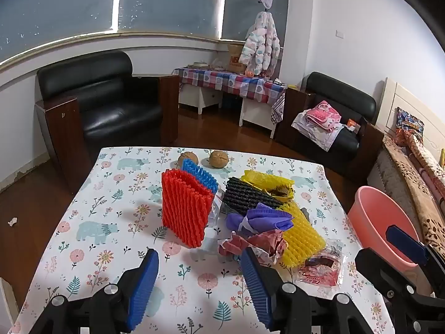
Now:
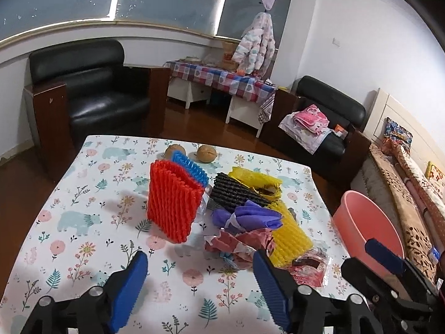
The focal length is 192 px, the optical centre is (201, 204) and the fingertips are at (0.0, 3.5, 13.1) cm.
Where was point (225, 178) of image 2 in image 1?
[236, 183]
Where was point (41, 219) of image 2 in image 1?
[60, 230]
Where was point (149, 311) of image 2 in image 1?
[165, 313]
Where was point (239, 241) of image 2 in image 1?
[249, 244]
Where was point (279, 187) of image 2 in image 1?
[291, 188]
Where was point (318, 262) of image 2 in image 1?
[332, 260]
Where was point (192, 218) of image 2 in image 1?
[204, 223]
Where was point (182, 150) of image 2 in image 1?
[193, 158]
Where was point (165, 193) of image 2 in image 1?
[177, 201]
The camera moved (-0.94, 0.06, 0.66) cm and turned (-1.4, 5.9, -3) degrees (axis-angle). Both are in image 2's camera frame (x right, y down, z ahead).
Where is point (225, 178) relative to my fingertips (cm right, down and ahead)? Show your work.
Match in image 1: (236, 183)
Lens distortion: small
With the camera's turn undone = (236, 183) rotated by (1.4, -5.9, 3) degrees = (217, 180)
Shift in x = 217 - 225 = -8 px, too small to triangulate
Depth ≈ 26.2 cm
Right of the camera = (x - centre x) · depth / focal length = (225 - 201) · 26.2 / 192 = 3.3 cm
Down from the camera = (y - centre y) · depth / focal length = (178 - 204) · 26.2 / 192 = -3.5 cm
From the fingertips = (right, down, depth) - fingertips = (3.3, -3.5, 26.2) - (0.0, 3.5, 13.1) = (3.3, -7.0, 13.1) cm
Would closing now pinch that exact spot? no
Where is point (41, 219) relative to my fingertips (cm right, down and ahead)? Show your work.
Match in image 1: (60, 230)
Lens distortion: too large to triangulate
Depth ≈ 19.8 cm
Right of the camera ≈ -22.4 cm
Down from the camera ≈ 2.2 cm
From the fingertips = (right, down, depth) - fingertips = (-22.4, 2.2, 19.8) - (0.0, 3.5, 13.1) = (-22.4, -1.3, 6.7) cm
Would closing now pinch that exact spot? no
